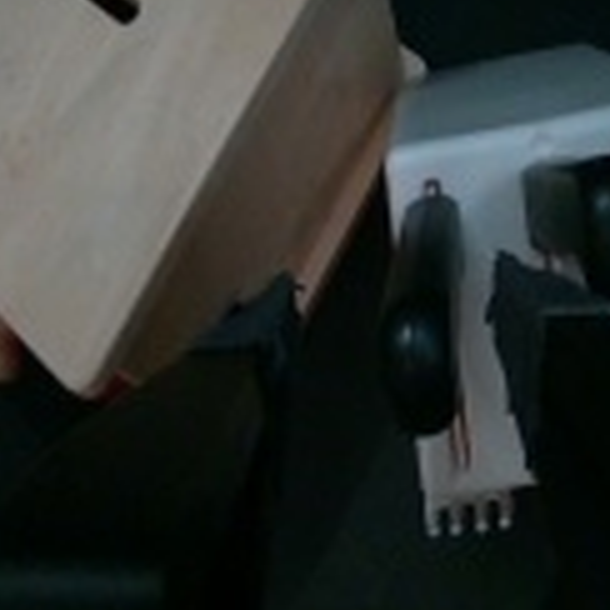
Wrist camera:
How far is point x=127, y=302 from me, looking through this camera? 9.0in
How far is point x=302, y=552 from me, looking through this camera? 13.2in
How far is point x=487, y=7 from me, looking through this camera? 14.3in
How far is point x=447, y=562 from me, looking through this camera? 12.5in
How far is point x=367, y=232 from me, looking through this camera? 14.2in
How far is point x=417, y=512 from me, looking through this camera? 12.8in
